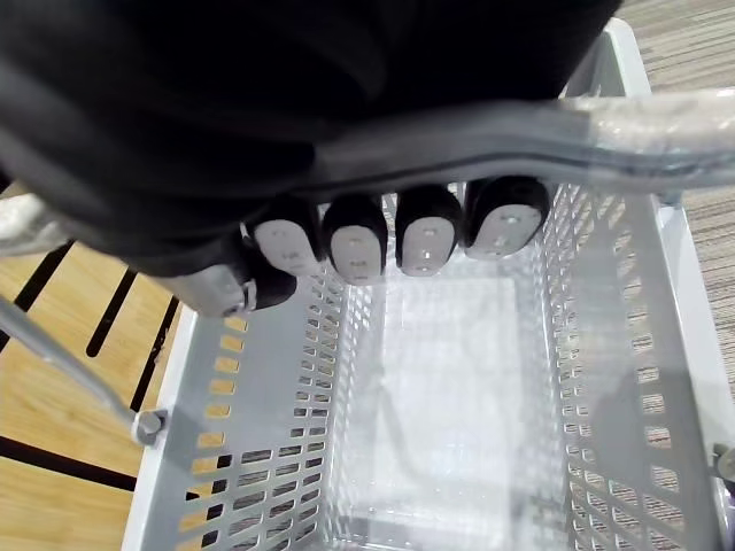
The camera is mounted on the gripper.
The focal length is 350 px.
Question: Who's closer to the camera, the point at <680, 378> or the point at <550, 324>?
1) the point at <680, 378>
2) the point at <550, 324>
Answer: 1)

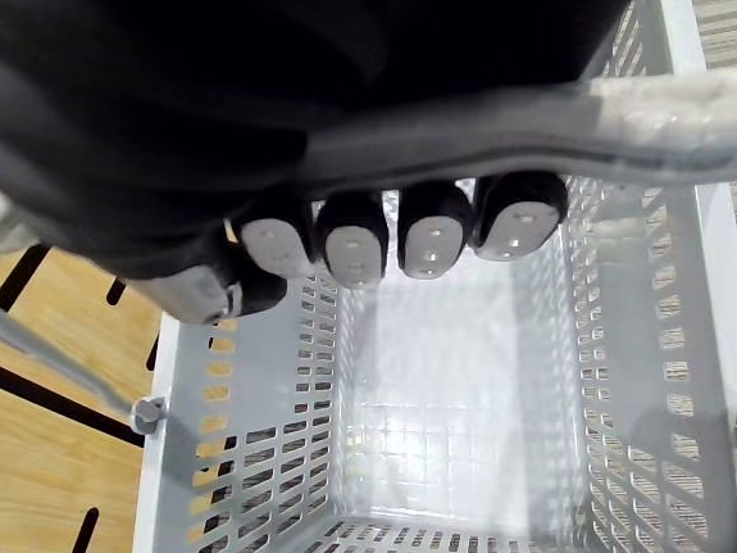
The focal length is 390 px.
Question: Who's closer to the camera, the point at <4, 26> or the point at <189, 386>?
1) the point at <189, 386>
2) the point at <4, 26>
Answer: 2)

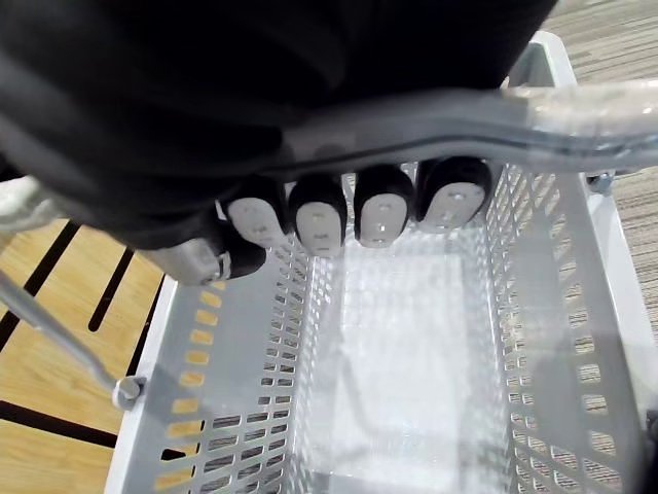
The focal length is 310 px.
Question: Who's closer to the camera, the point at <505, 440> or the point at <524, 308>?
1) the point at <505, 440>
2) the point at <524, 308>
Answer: 2)

